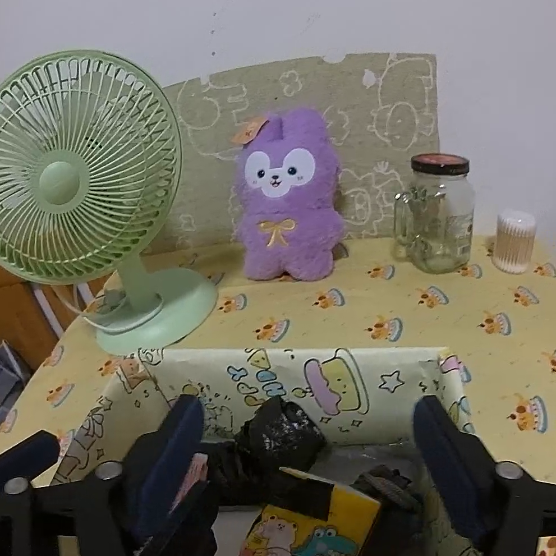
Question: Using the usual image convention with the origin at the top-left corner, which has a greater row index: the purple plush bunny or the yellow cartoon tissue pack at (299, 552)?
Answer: the yellow cartoon tissue pack

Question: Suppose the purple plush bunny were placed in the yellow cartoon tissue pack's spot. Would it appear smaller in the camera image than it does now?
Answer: no

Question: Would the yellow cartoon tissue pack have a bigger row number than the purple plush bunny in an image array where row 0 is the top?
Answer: yes

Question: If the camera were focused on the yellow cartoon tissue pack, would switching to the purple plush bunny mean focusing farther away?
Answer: yes

